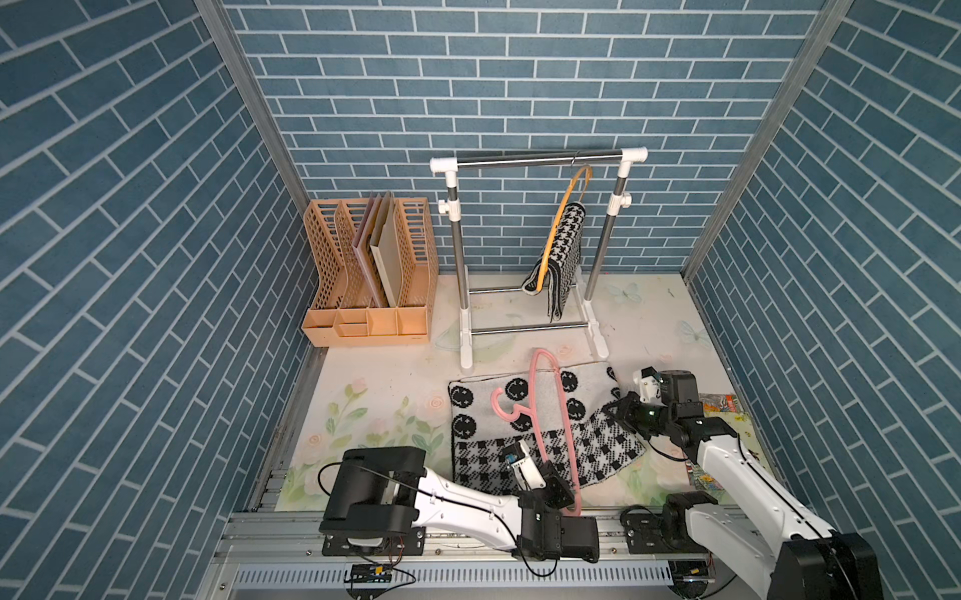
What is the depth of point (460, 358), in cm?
97.2
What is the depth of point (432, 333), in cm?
107.9
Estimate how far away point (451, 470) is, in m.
0.832
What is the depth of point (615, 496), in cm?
80.2
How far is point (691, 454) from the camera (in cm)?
60.8
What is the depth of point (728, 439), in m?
0.585
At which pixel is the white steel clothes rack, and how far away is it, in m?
(599, 343), 1.012 m
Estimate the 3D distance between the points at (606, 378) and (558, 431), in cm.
19.2
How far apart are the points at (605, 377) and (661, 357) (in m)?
0.204
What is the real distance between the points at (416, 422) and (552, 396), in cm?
34.7
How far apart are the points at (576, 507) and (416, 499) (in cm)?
46.2
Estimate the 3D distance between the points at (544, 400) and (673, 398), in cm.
32.6
